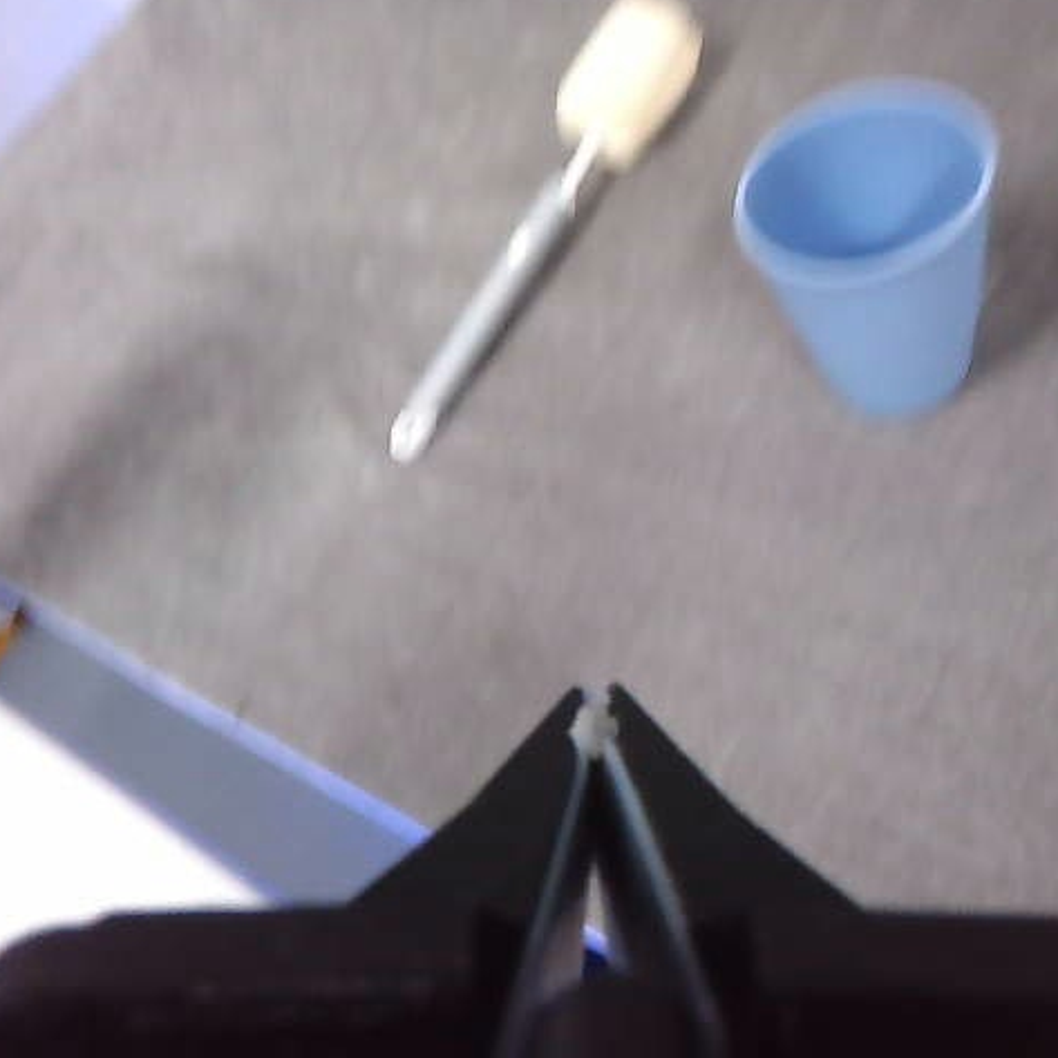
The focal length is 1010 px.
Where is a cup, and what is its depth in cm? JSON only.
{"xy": [864, 197], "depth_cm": 37.8}
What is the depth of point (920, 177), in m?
0.360
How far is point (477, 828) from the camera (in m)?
0.092
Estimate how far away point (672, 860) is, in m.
0.087
